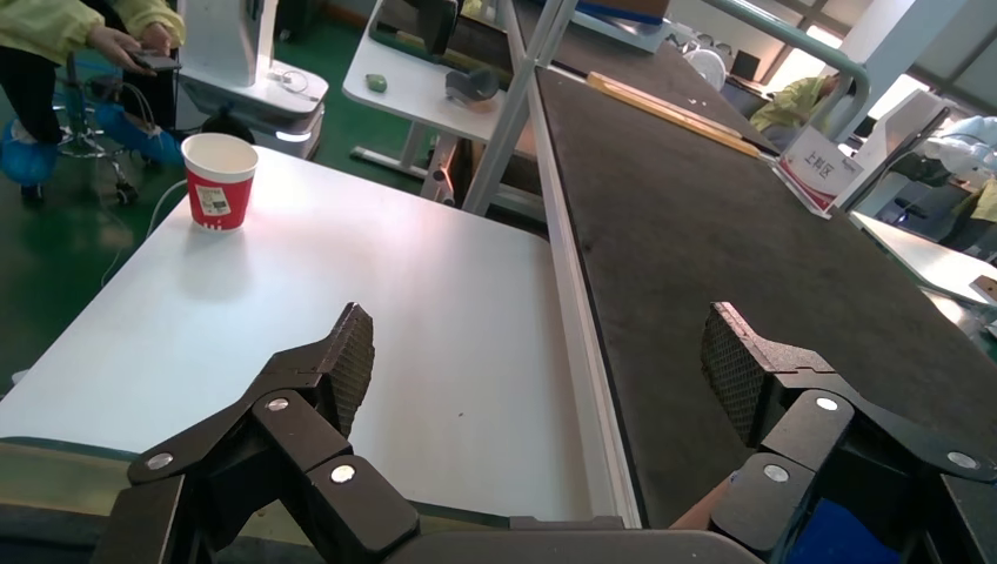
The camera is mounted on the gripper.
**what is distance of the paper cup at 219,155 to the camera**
61.8 cm.

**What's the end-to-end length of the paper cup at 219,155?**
11.9 cm.

